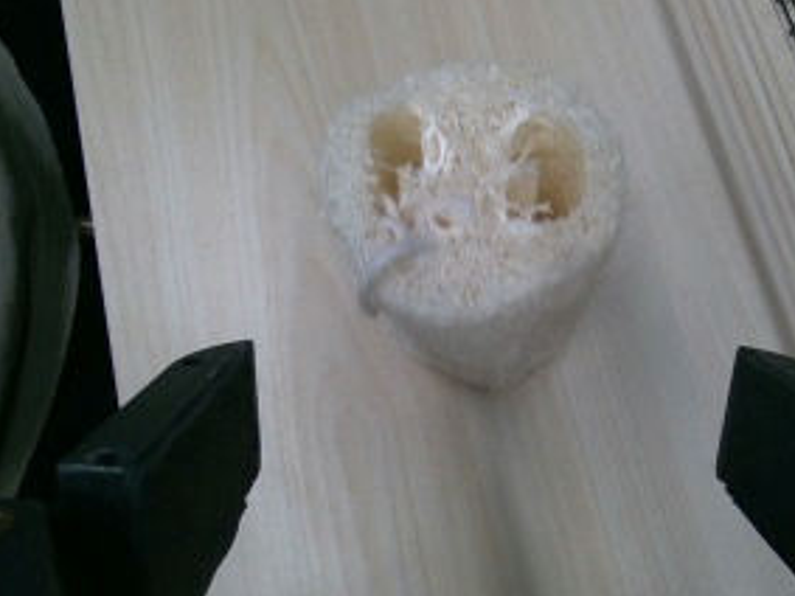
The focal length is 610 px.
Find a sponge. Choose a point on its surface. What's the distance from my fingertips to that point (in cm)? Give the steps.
Where the fingertips would meet: at (477, 364), depth ≈ 11.2 cm
Sponge: at (473, 220), depth ≈ 11.4 cm
Forward = object depth − fingertip depth = 11.4 − 11.2 = 0.2 cm
Right of the fingertips ≈ -0.1 cm
Down from the fingertips ≈ -2.7 cm
Distance = √(forward² + right² + down²) = √(0.2² + (-0.1)² + (-2.7)²) = 2.7 cm
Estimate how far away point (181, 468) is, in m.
0.072
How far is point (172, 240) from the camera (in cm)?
20.7
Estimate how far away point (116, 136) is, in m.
0.216
